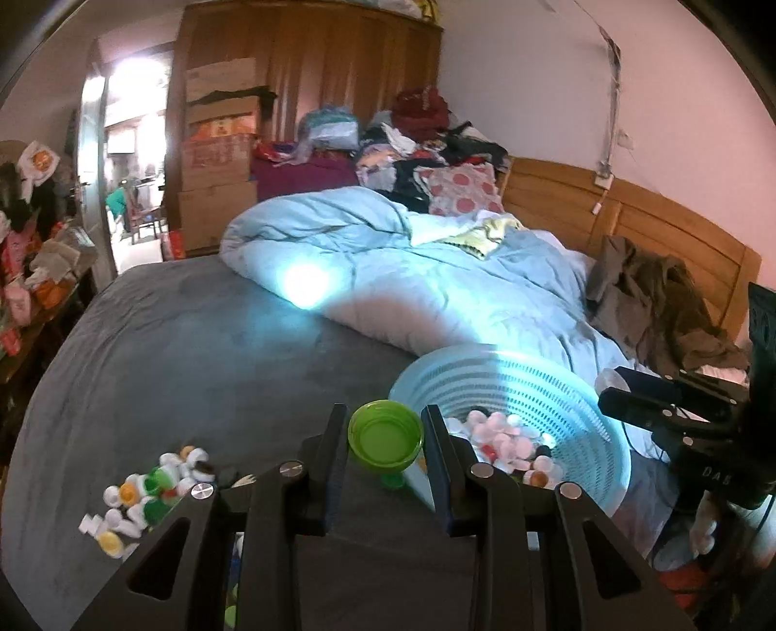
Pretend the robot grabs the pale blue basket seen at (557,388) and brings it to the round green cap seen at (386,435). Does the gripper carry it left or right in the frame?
left
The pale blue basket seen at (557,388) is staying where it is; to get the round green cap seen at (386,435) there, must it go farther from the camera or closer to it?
farther
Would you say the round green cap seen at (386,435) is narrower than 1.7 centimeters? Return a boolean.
false
